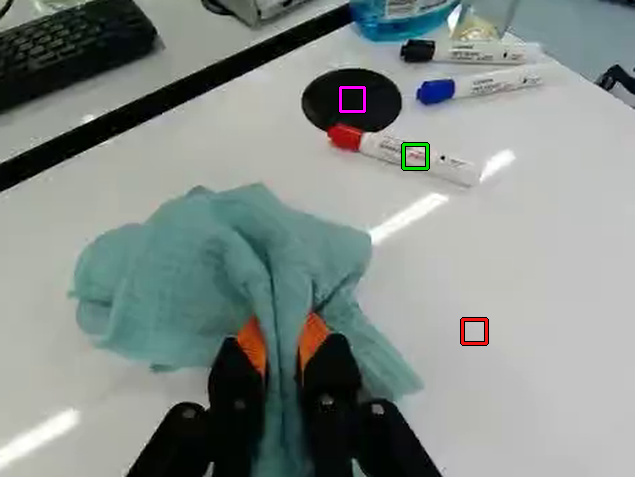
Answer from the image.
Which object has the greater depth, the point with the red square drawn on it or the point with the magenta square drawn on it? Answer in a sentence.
The point with the magenta square drawn on it, by depth.
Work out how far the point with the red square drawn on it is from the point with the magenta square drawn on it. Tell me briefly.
Just about 22.3 cm.
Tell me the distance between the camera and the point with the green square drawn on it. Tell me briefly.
It's about 26.6 cm away.
